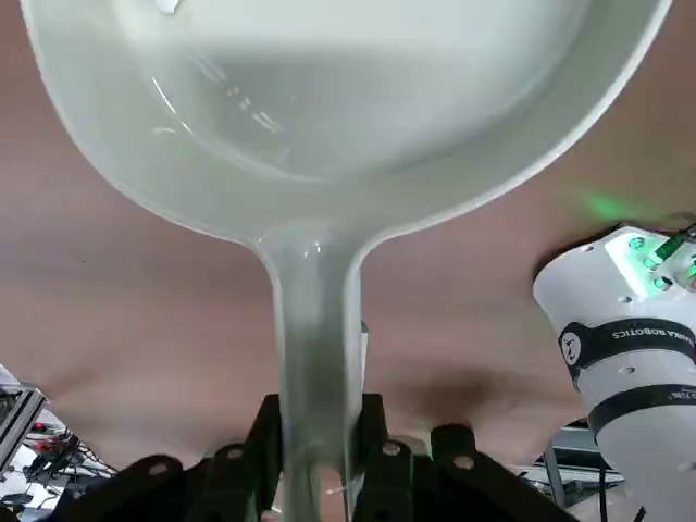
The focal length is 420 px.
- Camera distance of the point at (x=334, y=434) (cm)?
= 13.5
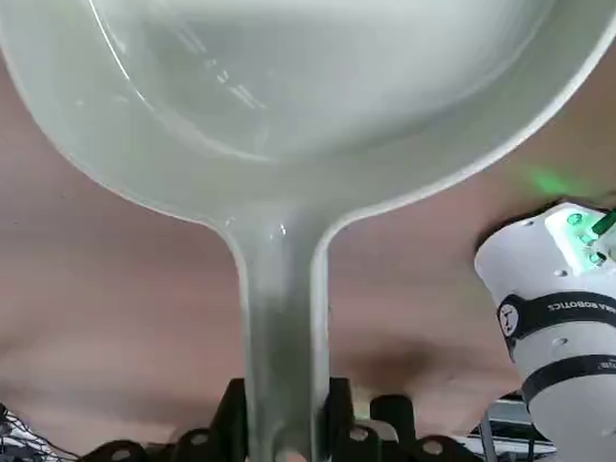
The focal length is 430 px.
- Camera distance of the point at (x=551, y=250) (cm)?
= 47.8
